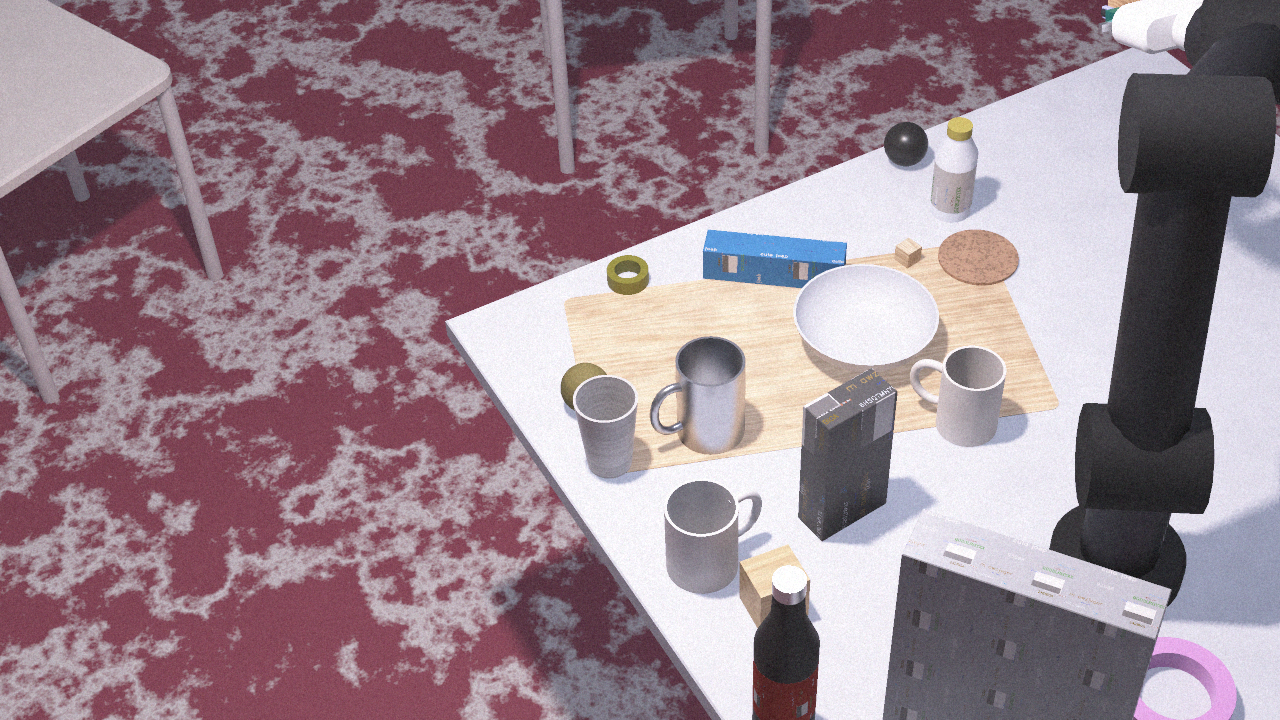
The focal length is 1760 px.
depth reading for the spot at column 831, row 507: 6.0 feet
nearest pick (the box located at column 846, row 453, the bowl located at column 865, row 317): The box
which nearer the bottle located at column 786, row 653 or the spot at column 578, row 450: The bottle located at column 786, row 653
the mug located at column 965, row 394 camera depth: 6.2 feet
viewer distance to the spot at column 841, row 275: 6.8 feet
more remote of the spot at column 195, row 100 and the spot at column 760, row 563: The spot at column 195, row 100
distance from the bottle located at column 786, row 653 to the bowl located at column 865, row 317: 2.0 feet
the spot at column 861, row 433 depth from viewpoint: 5.8 feet
